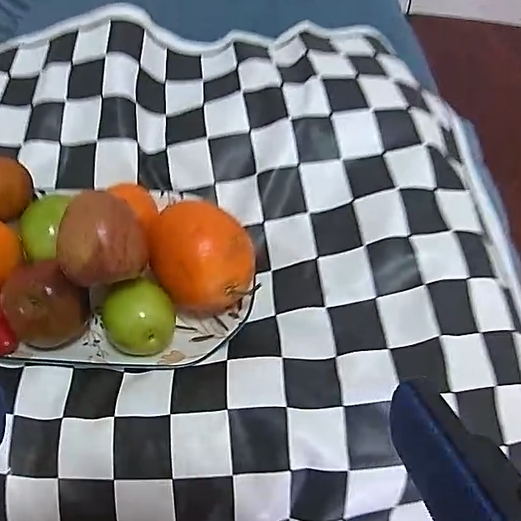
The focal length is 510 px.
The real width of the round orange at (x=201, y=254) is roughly 7 cm.
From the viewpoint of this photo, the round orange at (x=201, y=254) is 36 cm away.
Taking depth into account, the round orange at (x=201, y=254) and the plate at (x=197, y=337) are 7 cm apart.
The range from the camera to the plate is 39 cm.
